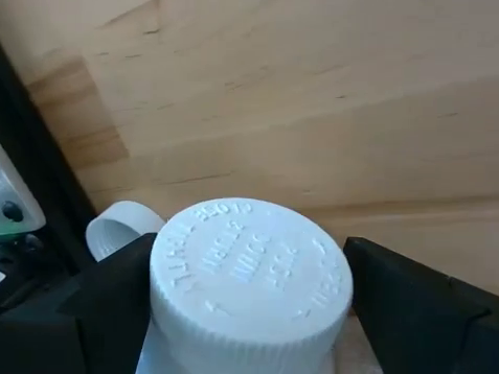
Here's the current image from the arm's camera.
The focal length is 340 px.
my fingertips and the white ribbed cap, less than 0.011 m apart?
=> no
